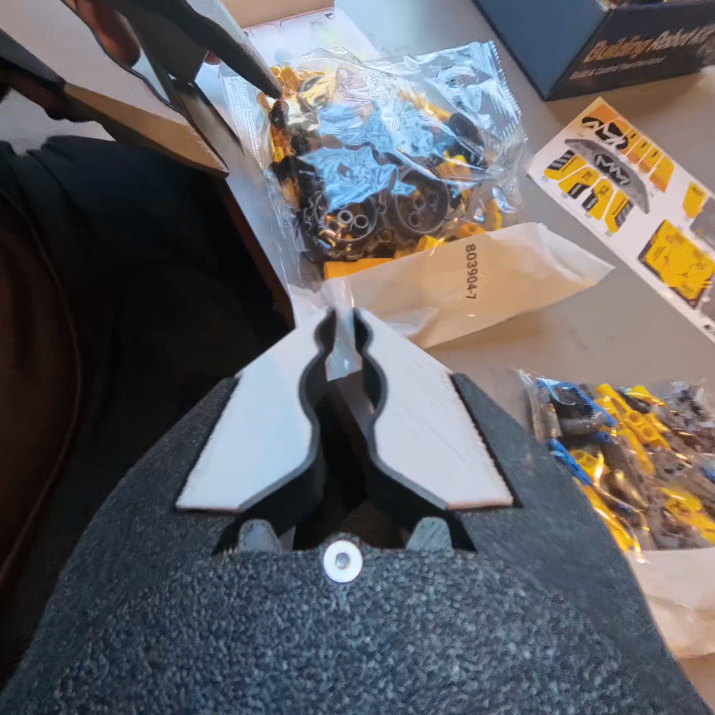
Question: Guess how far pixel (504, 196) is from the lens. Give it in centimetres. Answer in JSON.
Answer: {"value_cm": 17.5}

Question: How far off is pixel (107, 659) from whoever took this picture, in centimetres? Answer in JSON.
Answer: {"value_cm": 4.2}

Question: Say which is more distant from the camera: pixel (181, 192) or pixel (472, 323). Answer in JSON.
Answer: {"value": "pixel (181, 192)"}

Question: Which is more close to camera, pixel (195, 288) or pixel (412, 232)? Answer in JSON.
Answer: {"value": "pixel (412, 232)"}

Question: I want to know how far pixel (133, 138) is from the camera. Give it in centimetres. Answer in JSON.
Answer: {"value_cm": 14.3}

